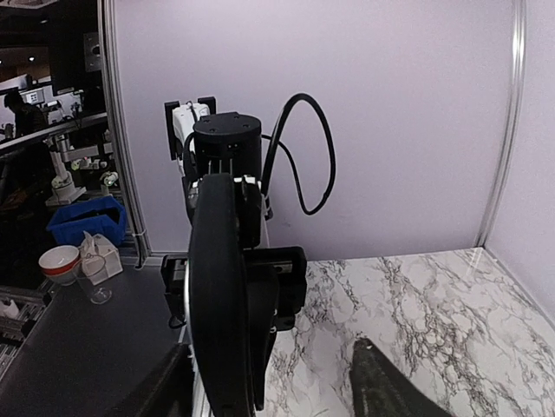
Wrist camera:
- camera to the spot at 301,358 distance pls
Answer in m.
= 0.487
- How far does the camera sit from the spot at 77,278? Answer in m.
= 0.602
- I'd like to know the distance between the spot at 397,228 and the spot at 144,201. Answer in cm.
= 68.2
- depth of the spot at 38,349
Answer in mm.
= 450
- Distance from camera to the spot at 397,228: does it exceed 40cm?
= yes
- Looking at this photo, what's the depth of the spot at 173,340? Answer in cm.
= 52.5
